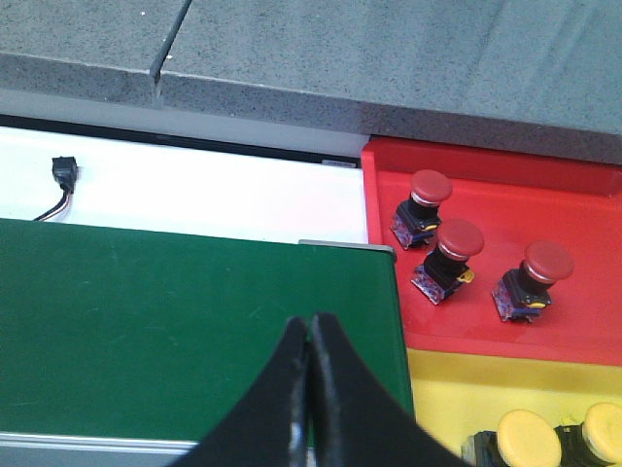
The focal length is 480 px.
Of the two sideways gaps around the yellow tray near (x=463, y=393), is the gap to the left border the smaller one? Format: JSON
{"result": "no"}
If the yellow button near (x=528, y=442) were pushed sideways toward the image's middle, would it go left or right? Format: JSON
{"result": "left"}
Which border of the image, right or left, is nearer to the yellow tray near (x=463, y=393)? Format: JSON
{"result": "right"}
